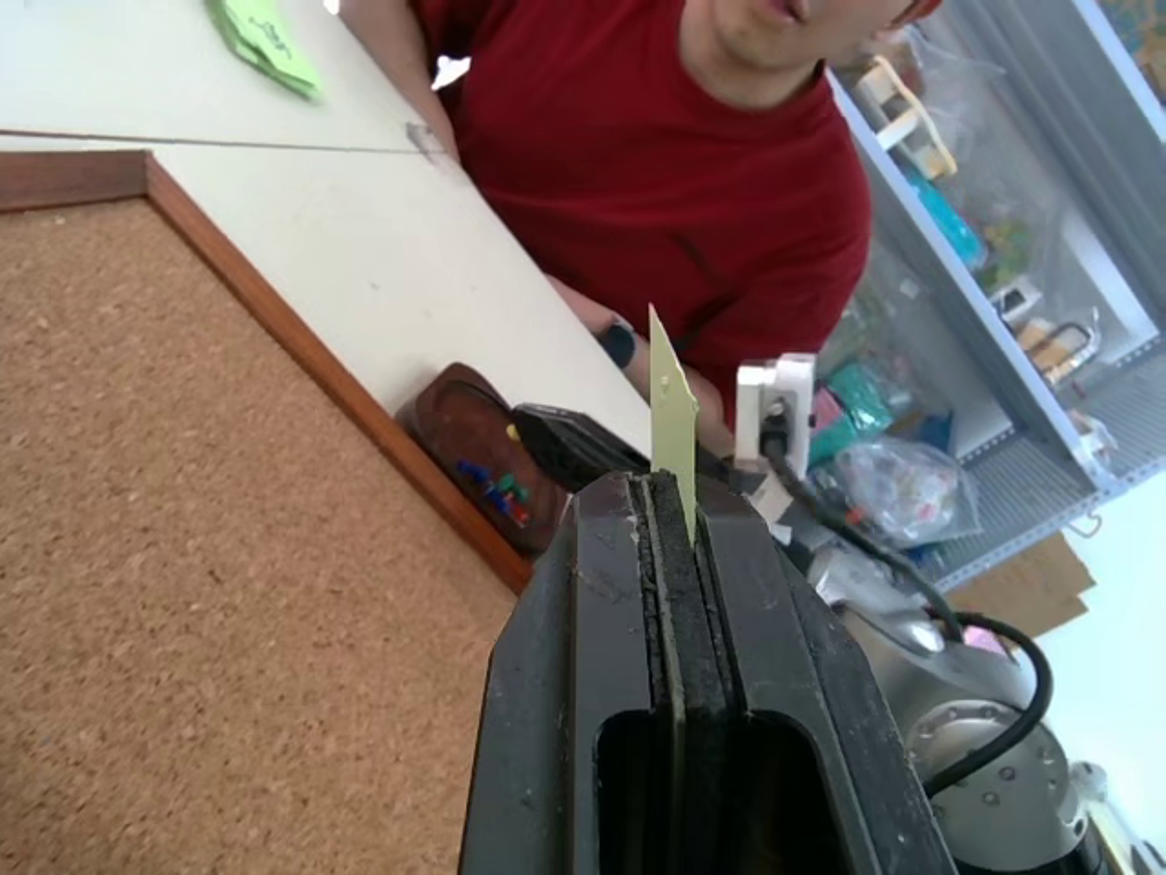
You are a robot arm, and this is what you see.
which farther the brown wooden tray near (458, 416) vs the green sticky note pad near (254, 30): green sticky note pad
